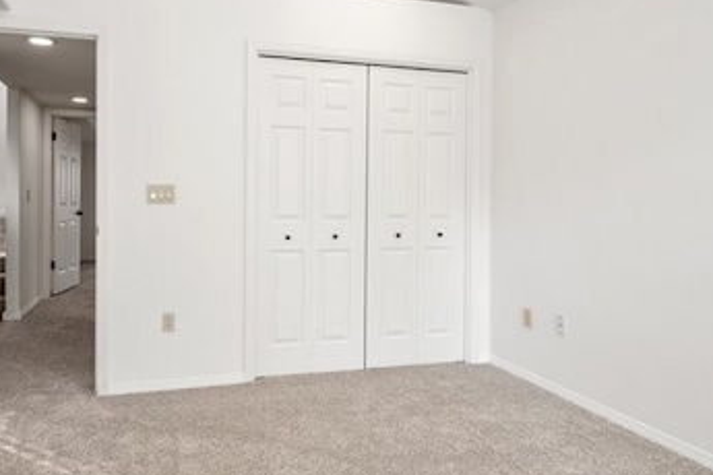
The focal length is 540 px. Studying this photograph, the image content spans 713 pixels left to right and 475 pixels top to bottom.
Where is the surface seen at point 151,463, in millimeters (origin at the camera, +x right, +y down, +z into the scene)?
(-817, 886, 2096)

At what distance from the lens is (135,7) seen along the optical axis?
8.82 feet

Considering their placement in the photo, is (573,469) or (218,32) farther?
(218,32)

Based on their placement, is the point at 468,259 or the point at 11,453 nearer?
the point at 11,453

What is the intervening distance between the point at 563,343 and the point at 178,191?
7.37 feet

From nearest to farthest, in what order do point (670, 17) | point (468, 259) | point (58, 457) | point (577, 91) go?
point (58, 457) → point (670, 17) → point (577, 91) → point (468, 259)

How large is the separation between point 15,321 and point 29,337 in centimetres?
65

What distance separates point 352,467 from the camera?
219 centimetres

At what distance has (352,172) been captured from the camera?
10.8ft

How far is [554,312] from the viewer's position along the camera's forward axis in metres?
3.21

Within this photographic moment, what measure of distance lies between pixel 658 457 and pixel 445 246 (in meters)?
1.54

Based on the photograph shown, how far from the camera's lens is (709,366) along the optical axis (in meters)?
2.44

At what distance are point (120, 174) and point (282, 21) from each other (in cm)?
126

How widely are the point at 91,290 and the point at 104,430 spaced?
400 centimetres

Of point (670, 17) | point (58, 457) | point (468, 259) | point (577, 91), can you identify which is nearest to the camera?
point (58, 457)

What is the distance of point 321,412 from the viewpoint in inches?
107

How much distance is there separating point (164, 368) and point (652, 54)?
2.84 m

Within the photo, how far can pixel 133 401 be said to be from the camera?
270cm

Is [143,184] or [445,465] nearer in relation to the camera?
[445,465]

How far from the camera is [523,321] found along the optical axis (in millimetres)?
3442

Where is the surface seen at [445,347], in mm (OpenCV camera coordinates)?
(535, 698, 3656)

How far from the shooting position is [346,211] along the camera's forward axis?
3.30m

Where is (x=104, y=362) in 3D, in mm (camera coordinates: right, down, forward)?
(-1349, 661, 2754)
